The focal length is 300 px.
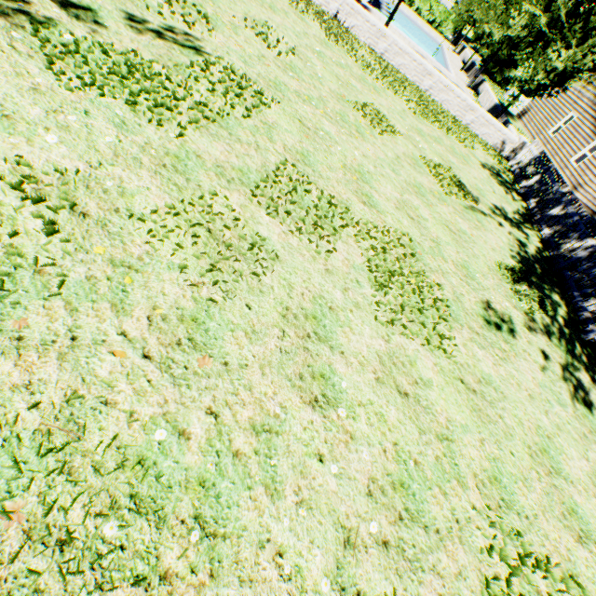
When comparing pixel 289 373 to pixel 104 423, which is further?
pixel 289 373

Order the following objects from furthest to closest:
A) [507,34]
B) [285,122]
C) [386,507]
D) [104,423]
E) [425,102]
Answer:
[507,34] > [425,102] > [285,122] > [386,507] > [104,423]

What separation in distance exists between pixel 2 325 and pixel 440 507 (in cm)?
422

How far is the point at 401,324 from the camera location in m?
4.25

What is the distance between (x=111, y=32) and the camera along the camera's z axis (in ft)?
15.3

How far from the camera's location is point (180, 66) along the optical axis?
199 inches

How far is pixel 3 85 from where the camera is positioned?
322 centimetres

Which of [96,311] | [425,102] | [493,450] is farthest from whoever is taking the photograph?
[425,102]

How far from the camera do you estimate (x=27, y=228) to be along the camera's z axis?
2502 mm

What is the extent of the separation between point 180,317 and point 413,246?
4.53 metres

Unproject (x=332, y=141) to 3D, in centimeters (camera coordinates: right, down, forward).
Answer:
(75, -336, 638)

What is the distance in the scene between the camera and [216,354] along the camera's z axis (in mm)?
2799

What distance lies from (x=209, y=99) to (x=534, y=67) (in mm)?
15180

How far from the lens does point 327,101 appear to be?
7426 millimetres

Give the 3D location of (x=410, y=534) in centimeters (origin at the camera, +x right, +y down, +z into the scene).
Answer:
(105, 220, 278)

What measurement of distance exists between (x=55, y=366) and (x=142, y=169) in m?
2.42

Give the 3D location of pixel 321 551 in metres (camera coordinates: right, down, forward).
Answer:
(0.19, 2.02, 2.37)

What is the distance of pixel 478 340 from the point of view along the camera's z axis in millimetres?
5031

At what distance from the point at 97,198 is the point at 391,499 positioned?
13.7 ft

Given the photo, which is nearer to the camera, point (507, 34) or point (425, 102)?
point (425, 102)

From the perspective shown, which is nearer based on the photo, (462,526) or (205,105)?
(462,526)

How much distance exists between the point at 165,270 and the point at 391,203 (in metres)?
4.85

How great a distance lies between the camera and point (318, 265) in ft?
13.5
